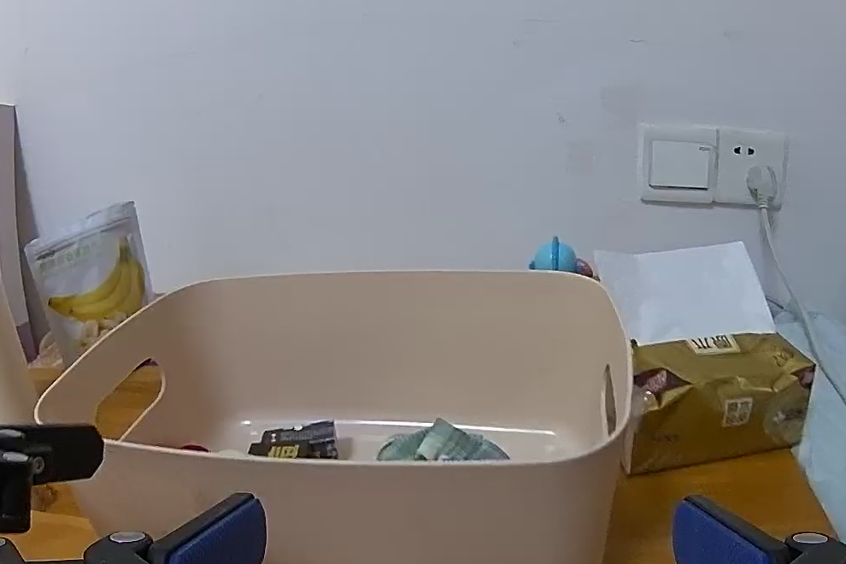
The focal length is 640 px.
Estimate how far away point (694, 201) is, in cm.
67.8
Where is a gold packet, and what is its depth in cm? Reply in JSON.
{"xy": [719, 410], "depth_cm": 37.8}
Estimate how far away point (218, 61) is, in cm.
62.4
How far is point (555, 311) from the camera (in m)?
0.402
